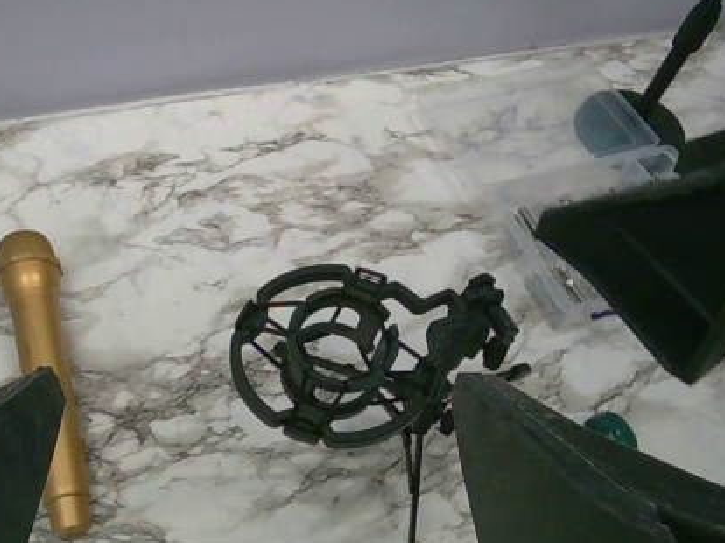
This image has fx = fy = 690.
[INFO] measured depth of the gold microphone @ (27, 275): 0.51 m
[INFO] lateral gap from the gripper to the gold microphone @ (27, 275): 0.19 m left
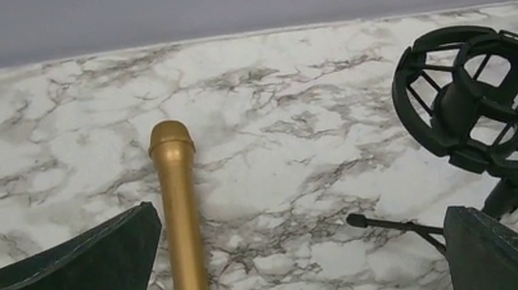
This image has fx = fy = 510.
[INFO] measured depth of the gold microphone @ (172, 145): 0.54 m
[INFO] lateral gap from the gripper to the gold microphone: 0.16 m left
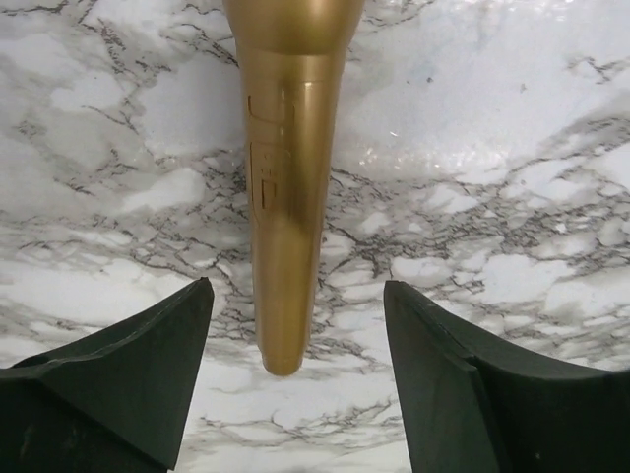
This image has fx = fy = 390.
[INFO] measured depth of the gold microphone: 0.11 m
